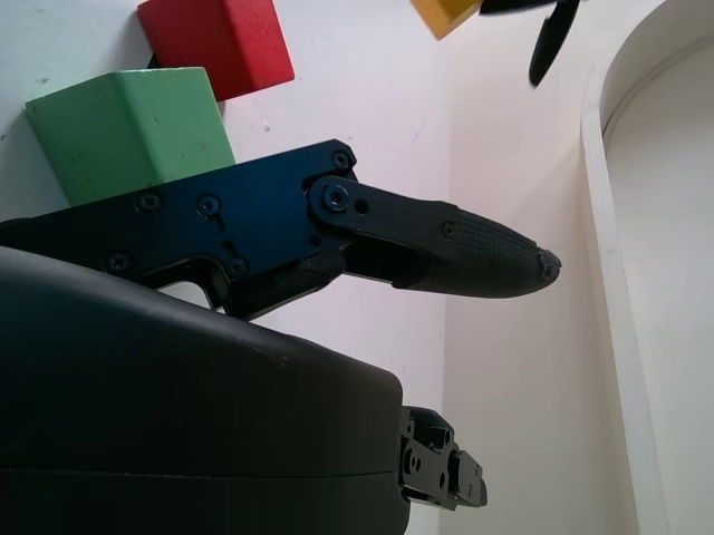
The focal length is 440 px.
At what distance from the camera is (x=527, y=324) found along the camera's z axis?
71.4 centimetres

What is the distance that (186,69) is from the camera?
0.164 m

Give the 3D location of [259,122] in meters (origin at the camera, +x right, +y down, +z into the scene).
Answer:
(-0.070, -0.096, 0.285)

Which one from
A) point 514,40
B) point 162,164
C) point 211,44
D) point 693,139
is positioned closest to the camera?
point 162,164

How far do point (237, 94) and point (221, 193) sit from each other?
14.6 centimetres

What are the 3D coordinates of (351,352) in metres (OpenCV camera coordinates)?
(-0.013, 0.074, 0.385)

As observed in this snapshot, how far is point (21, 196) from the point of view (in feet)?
0.516

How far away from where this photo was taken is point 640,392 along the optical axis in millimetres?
545

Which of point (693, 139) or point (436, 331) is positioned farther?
point (693, 139)

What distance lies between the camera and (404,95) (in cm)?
59.3

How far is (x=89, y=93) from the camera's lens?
0.476 ft

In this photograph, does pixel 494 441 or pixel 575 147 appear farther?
pixel 575 147

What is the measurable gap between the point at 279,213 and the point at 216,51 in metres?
0.153

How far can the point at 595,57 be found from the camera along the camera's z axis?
1052 mm

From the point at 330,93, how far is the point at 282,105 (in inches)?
3.40

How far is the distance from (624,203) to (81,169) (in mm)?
993

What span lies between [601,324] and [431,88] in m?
0.477

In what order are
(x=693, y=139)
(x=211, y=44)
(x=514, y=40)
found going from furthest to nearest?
(x=514, y=40) → (x=693, y=139) → (x=211, y=44)

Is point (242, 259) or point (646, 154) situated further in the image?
point (646, 154)

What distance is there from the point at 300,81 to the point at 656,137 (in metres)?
0.943

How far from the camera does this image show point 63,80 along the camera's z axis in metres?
0.173

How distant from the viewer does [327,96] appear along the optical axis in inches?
14.95

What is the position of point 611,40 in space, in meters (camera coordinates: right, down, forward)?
(0.519, -0.483, 0.918)
